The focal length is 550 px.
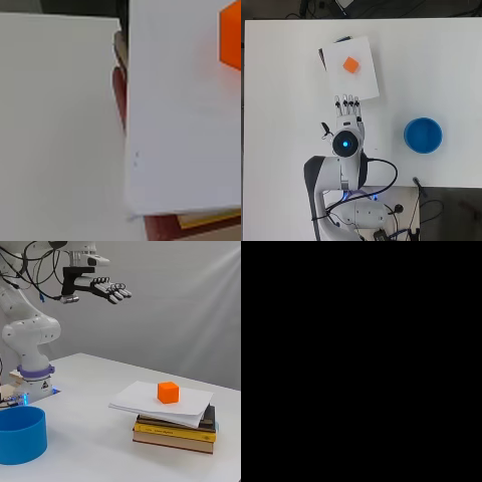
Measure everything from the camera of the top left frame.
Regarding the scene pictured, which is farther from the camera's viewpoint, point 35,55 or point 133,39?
point 35,55

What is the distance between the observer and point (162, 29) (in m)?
0.512

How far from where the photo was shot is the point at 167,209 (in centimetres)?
36.7

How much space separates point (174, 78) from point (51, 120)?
8.59 inches

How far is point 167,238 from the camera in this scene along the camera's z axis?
447mm

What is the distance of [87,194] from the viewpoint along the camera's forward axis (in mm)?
552

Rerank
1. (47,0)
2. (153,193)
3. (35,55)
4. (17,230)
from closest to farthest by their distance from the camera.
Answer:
(153,193)
(17,230)
(35,55)
(47,0)

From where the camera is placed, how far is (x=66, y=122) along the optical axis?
633mm

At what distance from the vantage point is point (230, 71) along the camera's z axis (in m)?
0.459

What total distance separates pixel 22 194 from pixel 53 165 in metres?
0.044

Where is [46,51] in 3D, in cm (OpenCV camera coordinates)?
(-9.6, -9.0, 73.5)

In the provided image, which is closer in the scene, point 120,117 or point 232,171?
point 232,171

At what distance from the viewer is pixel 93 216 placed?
20.92 inches

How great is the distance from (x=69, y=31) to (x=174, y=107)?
0.364 m

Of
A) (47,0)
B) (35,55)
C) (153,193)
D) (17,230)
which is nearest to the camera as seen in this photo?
(153,193)

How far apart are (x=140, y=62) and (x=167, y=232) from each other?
0.147 m

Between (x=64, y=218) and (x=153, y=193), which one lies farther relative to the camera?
(x=64, y=218)

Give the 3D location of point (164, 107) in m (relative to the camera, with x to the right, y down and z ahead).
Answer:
(0.034, -0.010, 0.435)

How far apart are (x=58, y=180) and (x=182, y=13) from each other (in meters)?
0.208

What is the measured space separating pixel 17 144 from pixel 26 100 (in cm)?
7.1

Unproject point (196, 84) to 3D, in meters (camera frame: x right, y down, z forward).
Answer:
(0.063, -0.030, 0.452)

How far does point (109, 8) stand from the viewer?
1883 millimetres

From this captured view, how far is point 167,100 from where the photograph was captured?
0.441 metres
